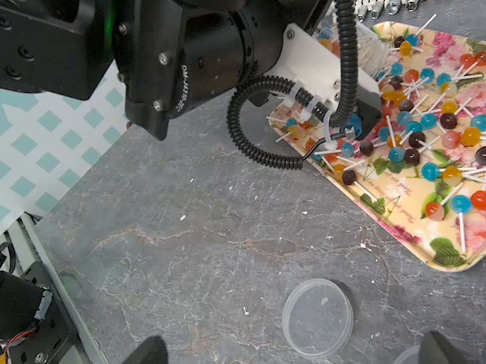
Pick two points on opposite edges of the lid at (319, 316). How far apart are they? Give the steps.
Physical size ≈ 5.6 cm
Endpoints: (293, 347), (341, 291)
Apparent size = √((341 - 293)² + (347 - 291)²) = 74 px
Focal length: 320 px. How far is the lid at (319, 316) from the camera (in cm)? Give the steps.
Distance = focal length × physical size / apparent size = 320 × 5.6 / 74 = 24.2 cm
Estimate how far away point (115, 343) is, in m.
0.336
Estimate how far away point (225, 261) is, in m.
0.337
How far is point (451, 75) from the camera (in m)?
0.346
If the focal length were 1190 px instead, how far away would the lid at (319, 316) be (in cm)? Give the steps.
Distance = focal length × physical size / apparent size = 1190 × 5.6 / 74 = 90.1 cm
